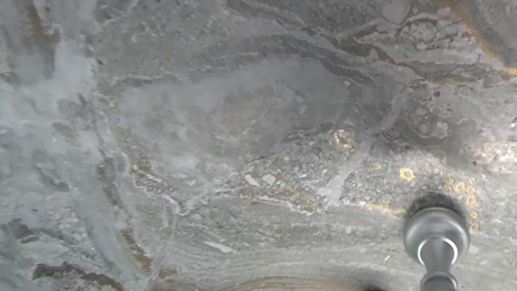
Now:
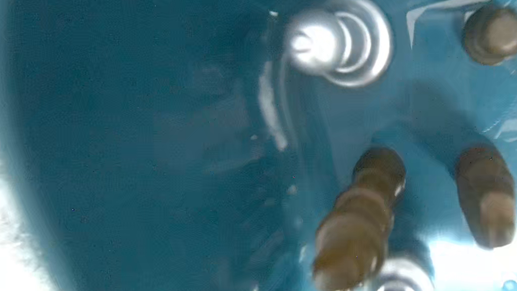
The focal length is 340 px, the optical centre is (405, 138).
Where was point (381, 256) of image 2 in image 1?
moved
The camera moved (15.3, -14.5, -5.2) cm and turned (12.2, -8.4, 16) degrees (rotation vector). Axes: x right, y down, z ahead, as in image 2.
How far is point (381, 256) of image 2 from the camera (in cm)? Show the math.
Same point in image 1: it moved, so can't triangulate
Depth by eye ≈ 7.3 cm
